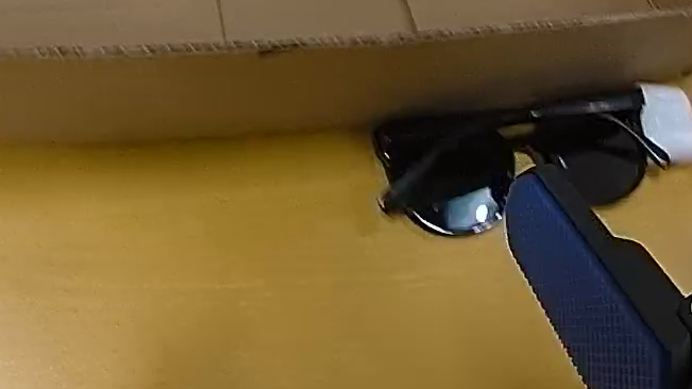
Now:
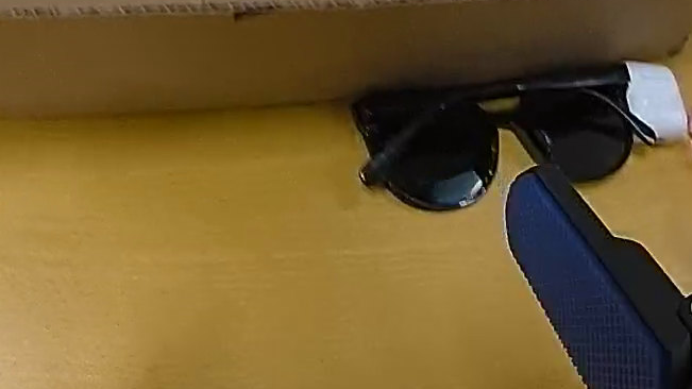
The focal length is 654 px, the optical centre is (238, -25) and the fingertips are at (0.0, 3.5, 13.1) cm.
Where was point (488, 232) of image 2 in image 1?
[499, 248]
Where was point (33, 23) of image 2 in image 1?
[57, 63]
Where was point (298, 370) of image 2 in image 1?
out of view
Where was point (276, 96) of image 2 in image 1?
[297, 122]
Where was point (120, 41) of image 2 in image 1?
[144, 78]
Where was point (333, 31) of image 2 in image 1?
[355, 65]
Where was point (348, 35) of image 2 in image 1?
[369, 68]
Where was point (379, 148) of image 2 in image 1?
[398, 175]
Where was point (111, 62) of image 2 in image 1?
[133, 96]
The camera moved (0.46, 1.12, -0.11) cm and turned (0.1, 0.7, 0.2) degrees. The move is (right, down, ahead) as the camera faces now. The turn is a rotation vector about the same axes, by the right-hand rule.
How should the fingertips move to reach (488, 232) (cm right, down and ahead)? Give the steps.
Match in image 1: (499, 248)
Lens distortion: too large to triangulate
Depth by eye ≈ 23.6 cm
Right of the camera ≈ 10.1 cm
Down from the camera ≈ 10.4 cm
Offset = (right, down, depth) − fingertips = (10.1, 10.4, 23.6) − (0.0, 3.5, 13.1) = (10.1, 6.9, 10.5) cm
Would the fingertips close on that exact spot? no
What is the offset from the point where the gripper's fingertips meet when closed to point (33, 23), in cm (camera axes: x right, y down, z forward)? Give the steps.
Match in image 1: (57, 63)
Lens distortion: small
Corrected for the turn = (57, 63) rotated by (-0.1, -0.7, -0.2) degrees = (49, 65)
Parallax in y = 65 − 23 = 42 px
Pixels from centre = 65 − (-25) = 90 px
Depth = (focal length × move down − pixels from centre × move ahead) / parallax = (654 × 1.12 − 90 × (-0.11)) / 42 = (732.48 − (-9.9)) / 42 = 742.38 / 42 = 17.7 cm
Right of the camera ≈ -5.8 cm
Down from the camera ≈ 1.4 cm
Offset = (right, down, depth) − fingertips = (-5.8, 1.4, 17.7) − (0.0, 3.5, 13.1) = (-5.8, -2.1, 4.6) cm
Would the fingertips close on that exact spot? no
